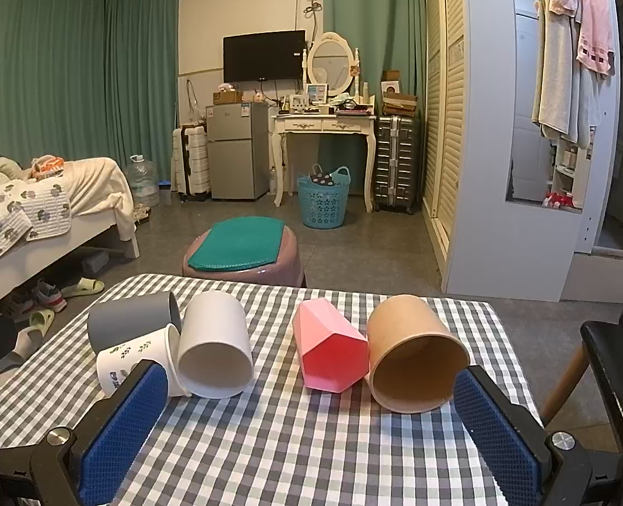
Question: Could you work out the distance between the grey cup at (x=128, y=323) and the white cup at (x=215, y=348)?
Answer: Best guess: 11.3cm.

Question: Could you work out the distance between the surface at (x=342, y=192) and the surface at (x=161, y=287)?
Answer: Best guess: 171.1cm.

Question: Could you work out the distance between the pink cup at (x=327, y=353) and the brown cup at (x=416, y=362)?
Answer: Best guess: 10.3cm.

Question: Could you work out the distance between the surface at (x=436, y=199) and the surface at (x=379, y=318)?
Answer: Best guess: 186.3cm.

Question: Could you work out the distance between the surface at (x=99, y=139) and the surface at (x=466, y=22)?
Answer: Best guess: 352.3cm.

